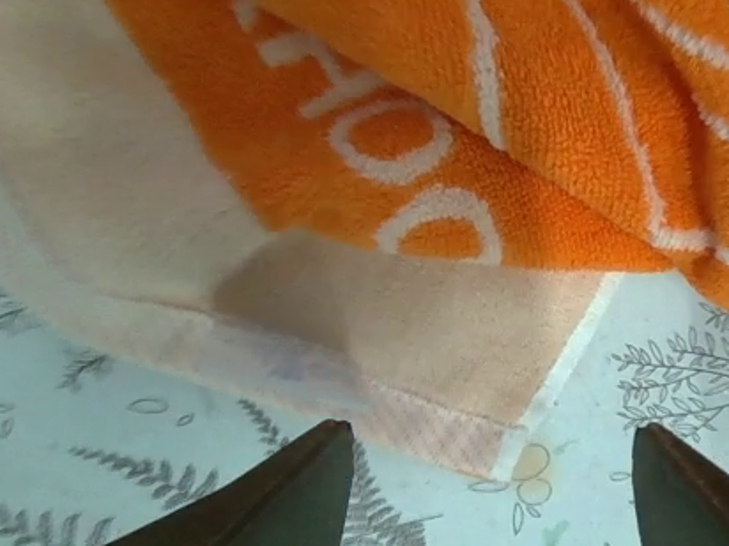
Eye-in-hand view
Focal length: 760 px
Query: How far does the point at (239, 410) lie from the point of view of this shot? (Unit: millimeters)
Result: 201
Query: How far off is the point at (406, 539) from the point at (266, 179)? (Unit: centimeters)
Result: 11.0
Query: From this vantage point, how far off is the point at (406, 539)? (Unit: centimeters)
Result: 21.2
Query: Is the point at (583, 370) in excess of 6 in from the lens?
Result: yes
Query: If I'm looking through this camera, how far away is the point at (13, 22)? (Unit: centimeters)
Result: 17.7
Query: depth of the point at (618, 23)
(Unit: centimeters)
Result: 15.5
